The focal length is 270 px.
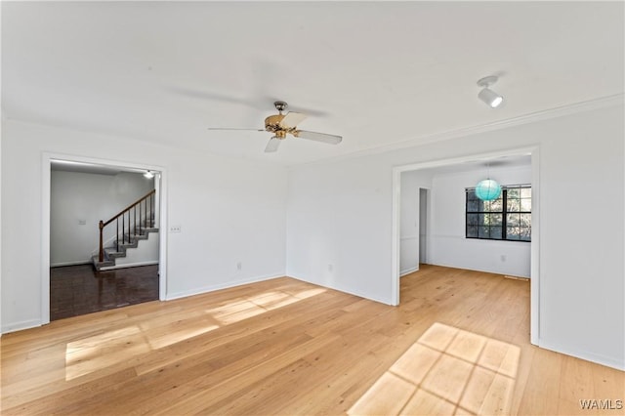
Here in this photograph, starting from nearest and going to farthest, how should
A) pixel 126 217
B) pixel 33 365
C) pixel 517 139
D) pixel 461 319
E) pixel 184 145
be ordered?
pixel 33 365
pixel 517 139
pixel 461 319
pixel 184 145
pixel 126 217

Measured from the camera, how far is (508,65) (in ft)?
6.26

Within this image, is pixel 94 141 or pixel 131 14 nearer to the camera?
pixel 131 14

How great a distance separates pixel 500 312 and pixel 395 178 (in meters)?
2.34

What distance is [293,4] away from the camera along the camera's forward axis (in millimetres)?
1354

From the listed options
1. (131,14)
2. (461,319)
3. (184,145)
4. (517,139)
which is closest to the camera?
(131,14)

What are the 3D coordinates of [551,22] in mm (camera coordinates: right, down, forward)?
(1312, -1017, 1488)

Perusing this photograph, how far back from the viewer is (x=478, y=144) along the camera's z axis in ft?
10.7

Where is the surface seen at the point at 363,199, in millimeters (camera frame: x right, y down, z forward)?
(847, -137, 4477)

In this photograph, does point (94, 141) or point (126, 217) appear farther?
point (126, 217)

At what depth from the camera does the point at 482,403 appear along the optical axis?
1.97m

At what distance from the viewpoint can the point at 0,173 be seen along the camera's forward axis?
3.06 m

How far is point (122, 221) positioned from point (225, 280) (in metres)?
4.76

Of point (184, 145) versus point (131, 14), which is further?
point (184, 145)

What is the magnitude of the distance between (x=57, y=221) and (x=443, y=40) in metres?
9.01

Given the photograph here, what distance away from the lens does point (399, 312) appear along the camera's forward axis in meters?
3.74

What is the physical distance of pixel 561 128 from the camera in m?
2.71

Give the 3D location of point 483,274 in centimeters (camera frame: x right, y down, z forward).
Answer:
(377, 147, 595)

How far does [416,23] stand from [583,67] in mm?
1452

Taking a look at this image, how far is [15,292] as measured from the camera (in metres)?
3.12

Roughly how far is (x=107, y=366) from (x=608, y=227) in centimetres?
467

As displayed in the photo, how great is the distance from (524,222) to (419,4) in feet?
20.4

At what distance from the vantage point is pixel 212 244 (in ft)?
15.7
